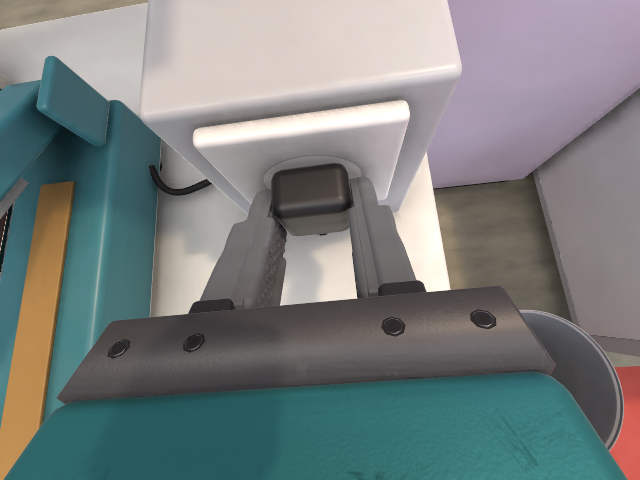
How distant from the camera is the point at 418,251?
0.234 metres

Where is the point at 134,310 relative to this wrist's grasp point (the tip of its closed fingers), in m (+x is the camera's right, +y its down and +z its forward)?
(-0.138, 0.070, 0.069)

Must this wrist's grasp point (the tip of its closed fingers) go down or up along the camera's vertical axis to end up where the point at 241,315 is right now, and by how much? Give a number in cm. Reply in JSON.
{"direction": "down", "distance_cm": 3.5}

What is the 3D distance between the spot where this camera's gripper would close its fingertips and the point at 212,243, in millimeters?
139

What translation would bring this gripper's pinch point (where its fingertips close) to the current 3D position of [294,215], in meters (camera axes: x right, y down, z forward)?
(-0.009, 0.006, -0.025)

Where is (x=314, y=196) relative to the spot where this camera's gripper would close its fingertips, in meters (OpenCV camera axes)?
(0.000, -0.002, -0.028)

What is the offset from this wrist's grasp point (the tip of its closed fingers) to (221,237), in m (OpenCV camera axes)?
(-0.084, 0.015, 0.103)

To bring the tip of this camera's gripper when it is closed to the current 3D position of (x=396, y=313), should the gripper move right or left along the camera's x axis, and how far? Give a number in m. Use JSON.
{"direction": "right", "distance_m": 0.018}

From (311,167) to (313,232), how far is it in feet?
0.119

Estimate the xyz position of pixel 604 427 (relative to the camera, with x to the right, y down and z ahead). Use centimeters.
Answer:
(55.6, 36.6, 57.3)

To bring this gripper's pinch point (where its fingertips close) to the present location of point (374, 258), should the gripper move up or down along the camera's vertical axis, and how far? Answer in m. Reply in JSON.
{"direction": "down", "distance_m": 0.023}

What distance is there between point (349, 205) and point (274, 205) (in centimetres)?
3.3

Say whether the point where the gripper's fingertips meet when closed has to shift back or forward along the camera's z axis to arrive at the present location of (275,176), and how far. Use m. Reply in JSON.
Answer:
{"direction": "back", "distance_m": 0.022}

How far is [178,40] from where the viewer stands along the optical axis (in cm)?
11.5

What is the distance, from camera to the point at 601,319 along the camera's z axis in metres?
0.779

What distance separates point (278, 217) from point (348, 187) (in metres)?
0.033

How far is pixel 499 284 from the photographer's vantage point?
3.358 ft

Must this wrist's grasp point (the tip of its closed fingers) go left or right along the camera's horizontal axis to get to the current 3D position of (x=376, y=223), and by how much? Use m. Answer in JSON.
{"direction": "right", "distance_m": 0.023}

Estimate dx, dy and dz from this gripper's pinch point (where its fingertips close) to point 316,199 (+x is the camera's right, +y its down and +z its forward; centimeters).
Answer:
(0.0, 0.0, -2.8)

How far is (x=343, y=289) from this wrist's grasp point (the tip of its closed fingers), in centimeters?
10.1
